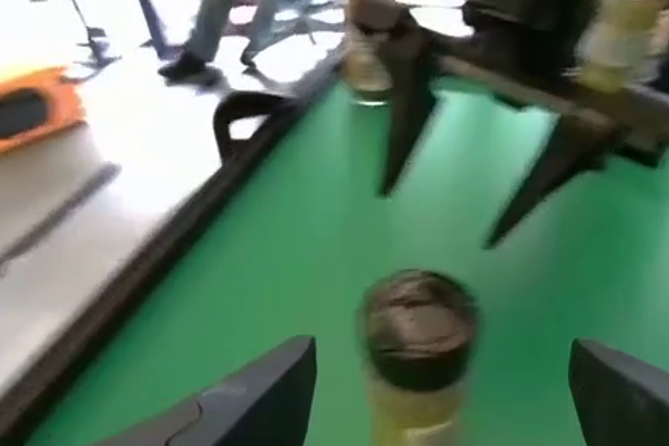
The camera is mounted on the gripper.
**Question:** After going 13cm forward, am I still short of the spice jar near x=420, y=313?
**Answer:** No.

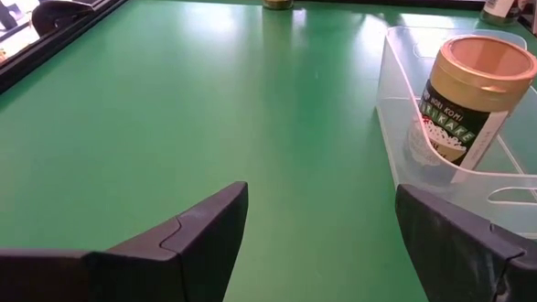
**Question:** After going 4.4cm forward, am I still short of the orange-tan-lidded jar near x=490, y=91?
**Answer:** Yes.

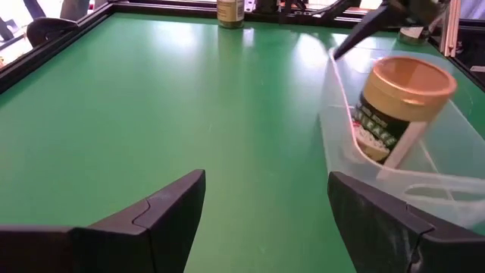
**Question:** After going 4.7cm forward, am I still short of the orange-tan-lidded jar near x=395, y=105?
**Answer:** Yes.

